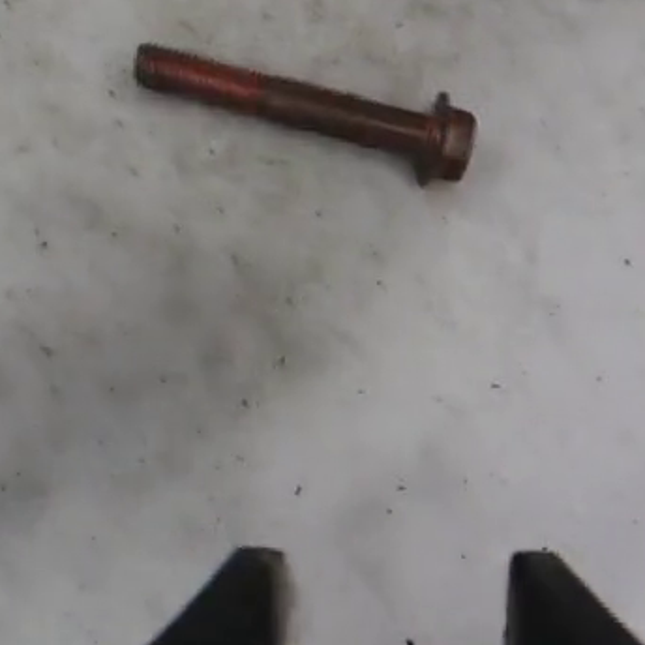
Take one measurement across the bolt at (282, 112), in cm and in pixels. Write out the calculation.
Real span ≈ 7.1 cm
Edges: (152, 90), (473, 144)
Span in the image = √((473 − 152)² + (144 − 90)²) = 326 px
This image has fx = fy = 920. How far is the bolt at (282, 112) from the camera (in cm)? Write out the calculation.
Distance = focal length × real span ÷ span in the image = 920 × 7.1 ÷ 326 = 20.0 cm
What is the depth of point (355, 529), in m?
0.197
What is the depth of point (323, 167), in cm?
20.9
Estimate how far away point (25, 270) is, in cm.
19.2
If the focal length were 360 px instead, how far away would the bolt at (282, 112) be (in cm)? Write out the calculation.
Distance = focal length × real span ÷ span in the image = 360 × 7.1 ÷ 326 = 7.8 cm
